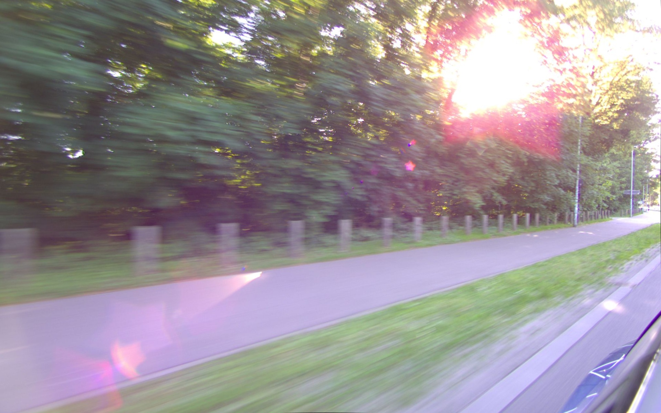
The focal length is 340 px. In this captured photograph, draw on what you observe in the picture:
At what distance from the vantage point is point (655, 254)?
10.5 meters

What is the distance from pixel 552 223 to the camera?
20.5 metres

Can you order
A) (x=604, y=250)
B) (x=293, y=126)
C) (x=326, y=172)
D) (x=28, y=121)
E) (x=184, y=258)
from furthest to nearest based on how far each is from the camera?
(x=604, y=250)
(x=326, y=172)
(x=293, y=126)
(x=184, y=258)
(x=28, y=121)

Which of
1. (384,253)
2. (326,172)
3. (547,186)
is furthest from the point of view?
(547,186)

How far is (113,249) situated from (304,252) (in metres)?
4.06

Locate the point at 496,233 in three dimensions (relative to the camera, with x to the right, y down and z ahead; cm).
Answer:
(736, 128, 1472)

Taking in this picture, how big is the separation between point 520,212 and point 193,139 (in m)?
20.0

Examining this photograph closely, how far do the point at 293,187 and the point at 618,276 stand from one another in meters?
7.47

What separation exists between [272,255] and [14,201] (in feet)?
17.7

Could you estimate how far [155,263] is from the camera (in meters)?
6.67

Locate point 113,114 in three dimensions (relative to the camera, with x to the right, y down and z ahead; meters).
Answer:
(-4.25, -1.69, 6.82)

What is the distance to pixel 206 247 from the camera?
7508 millimetres

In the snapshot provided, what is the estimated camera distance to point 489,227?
16.4 m

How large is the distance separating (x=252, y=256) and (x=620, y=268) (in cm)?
858

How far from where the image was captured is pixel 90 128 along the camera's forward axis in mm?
7359

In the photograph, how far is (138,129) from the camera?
16.6 ft

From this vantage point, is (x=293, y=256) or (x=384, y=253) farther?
(x=384, y=253)

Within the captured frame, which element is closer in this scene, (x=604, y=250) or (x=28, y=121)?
(x=28, y=121)

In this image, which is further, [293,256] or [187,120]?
[293,256]

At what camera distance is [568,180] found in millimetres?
19754

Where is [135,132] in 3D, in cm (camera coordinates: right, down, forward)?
(-318, -112, 570)

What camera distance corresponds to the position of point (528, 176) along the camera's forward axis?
1820cm

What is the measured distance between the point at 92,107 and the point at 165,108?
4299 mm
